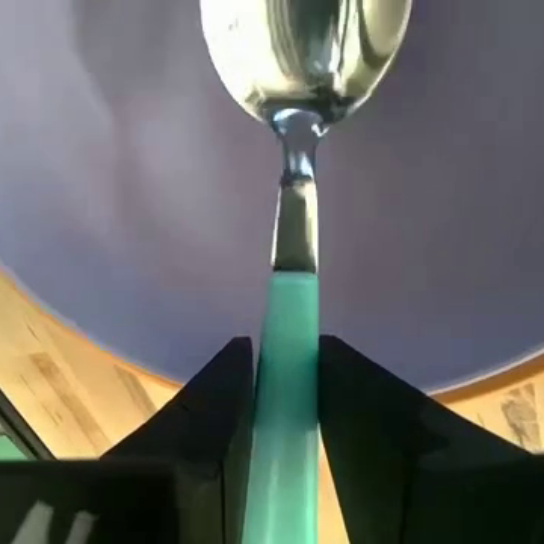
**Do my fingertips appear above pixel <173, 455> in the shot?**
yes

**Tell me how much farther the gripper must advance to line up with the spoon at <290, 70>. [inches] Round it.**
about 1 in

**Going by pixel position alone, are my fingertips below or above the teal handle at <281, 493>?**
above

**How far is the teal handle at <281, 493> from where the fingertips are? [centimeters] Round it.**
about 3 cm

